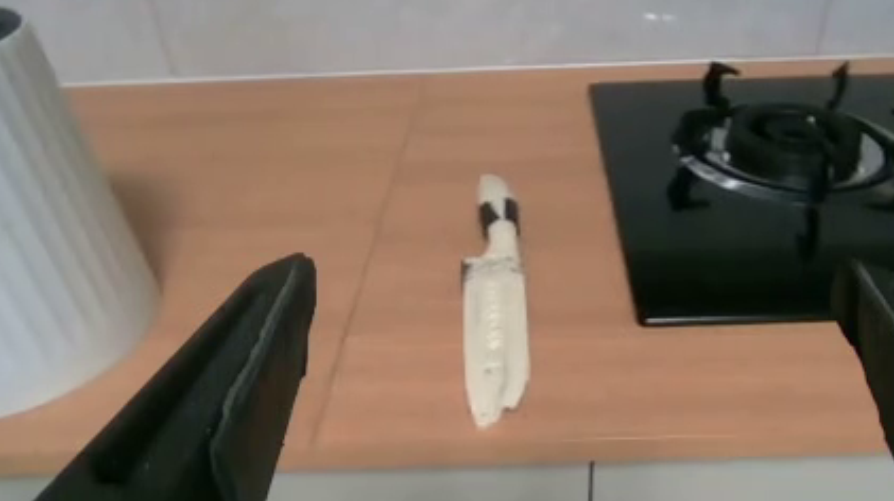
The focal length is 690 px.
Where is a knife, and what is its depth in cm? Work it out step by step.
Position in the image: (491, 272)
Opposite edges: (463, 301), (525, 301)
Size in pixels = 525 - 463 = 62 px
Physical size: about 3.9 cm
Depth = focal length * physical size / size in pixels = 690 * 3.9 / 62 = 43.4 cm
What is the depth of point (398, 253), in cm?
49.7
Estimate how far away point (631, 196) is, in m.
0.542
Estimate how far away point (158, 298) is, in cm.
47.3
